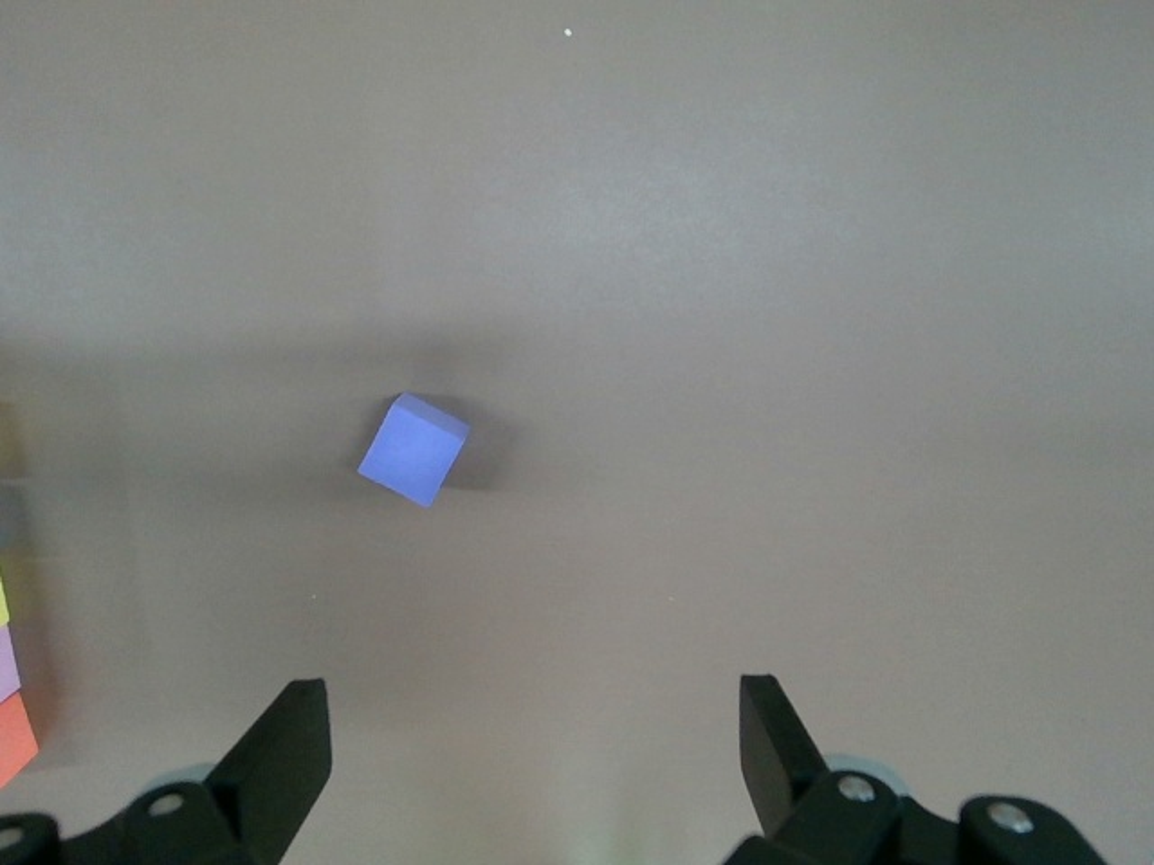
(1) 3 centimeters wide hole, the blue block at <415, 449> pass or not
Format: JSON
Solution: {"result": false}
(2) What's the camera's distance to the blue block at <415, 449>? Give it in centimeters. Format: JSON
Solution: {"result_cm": 52.2}
